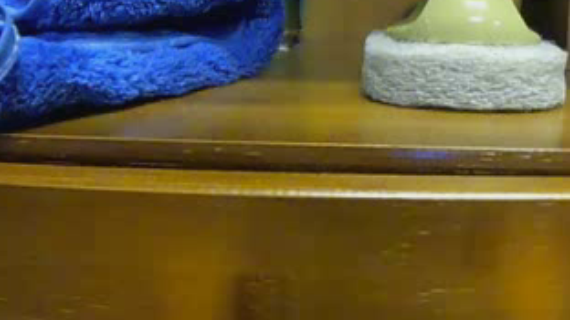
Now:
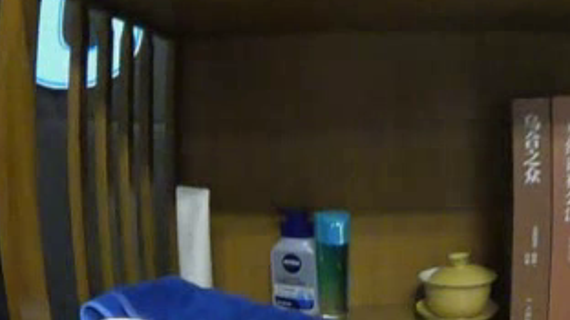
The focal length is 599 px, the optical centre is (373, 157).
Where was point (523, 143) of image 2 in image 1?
out of view
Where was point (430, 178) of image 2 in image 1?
out of view
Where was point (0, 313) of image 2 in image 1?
out of view
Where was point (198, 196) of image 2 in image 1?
out of view
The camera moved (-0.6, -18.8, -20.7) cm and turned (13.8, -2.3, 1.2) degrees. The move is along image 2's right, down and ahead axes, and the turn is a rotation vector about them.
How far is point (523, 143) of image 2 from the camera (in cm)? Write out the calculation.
Match in image 1: out of view, so can't triangulate
Depth ≈ 52.3 cm
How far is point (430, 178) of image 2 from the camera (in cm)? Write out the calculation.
Match in image 1: out of view, so can't triangulate
Depth ≈ 68.5 cm
